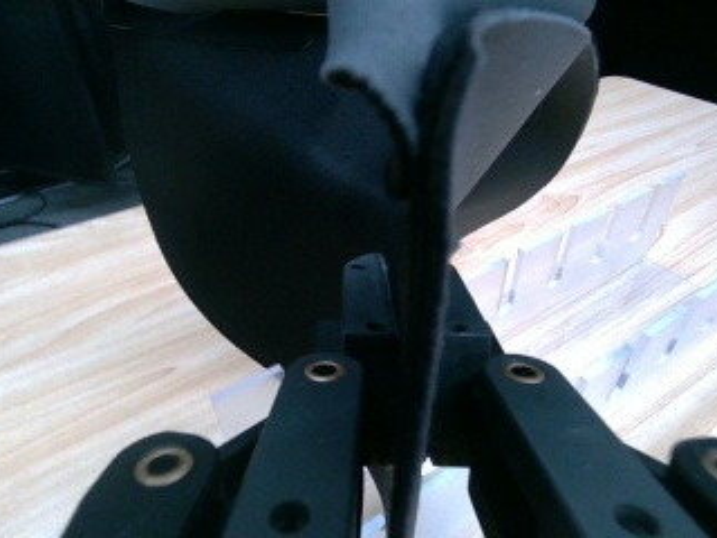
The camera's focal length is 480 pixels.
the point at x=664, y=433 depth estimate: 230 mm
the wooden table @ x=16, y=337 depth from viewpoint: 273 mm
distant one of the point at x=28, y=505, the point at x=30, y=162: The point at x=30, y=162
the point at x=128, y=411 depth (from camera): 236 mm
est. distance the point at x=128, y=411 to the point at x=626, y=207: 284 mm
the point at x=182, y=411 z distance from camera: 237 mm
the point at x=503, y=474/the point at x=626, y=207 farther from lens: The point at x=626, y=207
